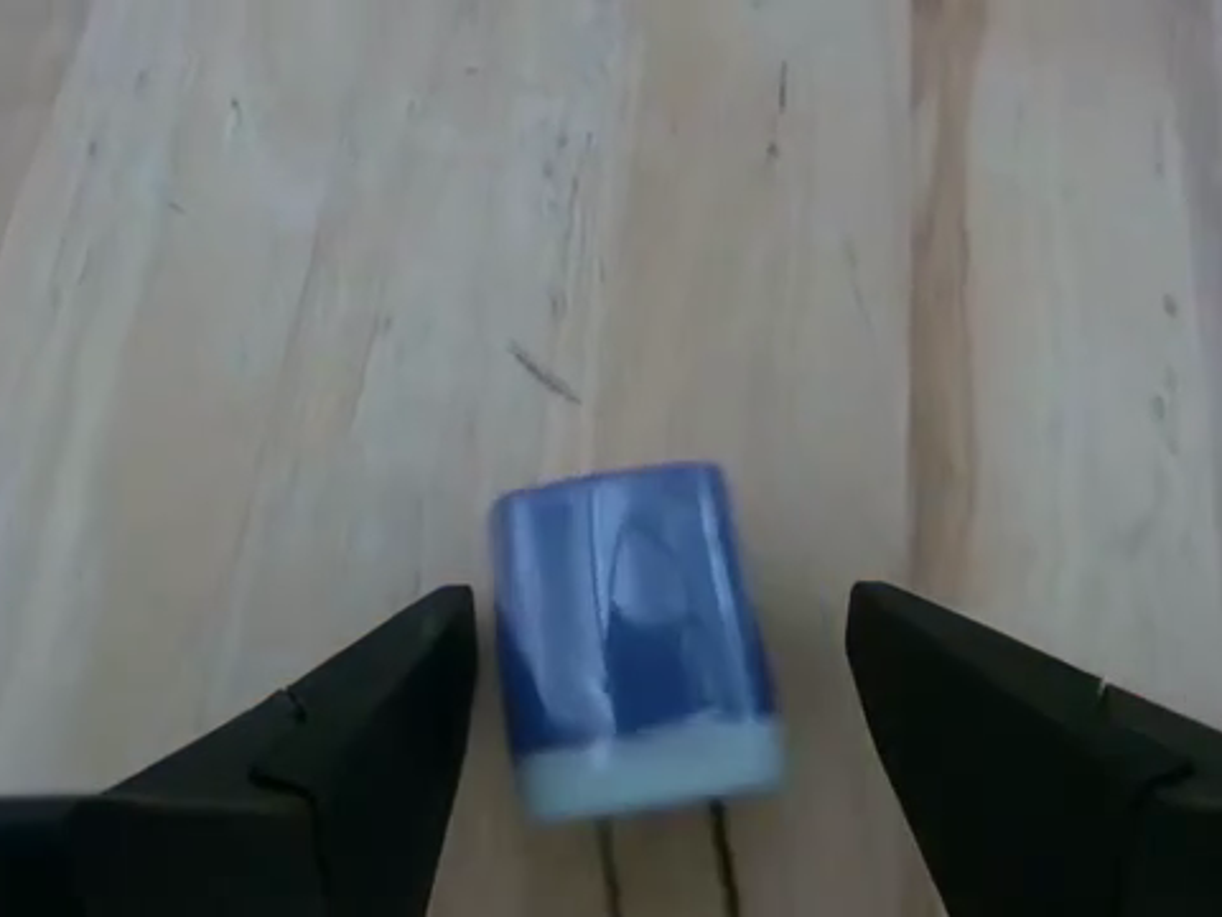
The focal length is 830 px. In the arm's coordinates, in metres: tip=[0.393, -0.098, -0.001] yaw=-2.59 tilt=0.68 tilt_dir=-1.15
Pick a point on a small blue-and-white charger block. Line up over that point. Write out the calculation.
Small blue-and-white charger block: pixel (632, 640)
Spot straight below the gripper: (658, 610)
Error right in the picture ≈ -0.007 m
Error up in the picture ≈ -0.007 m
Picture right, in the arm's axes = (cos(yaw), sin(yaw)) = (cos(-2.59), sin(-2.59)) = (-0.852, -0.524)
Picture up, in the arm's axes = (-sin(yaw), cos(yaw)) = (0.524, -0.852)
Move = error right · picture right + error up · picture up = -0.007 · (-0.852, -0.524) + (-0.007) · (0.524, -0.852) = (0.002, 0.010) m
Target = tip + move = (0.393, -0.098) + (0.002, 0.010) = (0.395, -0.088) m
Length of the move = √(0.002² + 0.010²) = 0.010 m
Already lined up (within 0.02 m)? 0.010 < 0.02, so yes
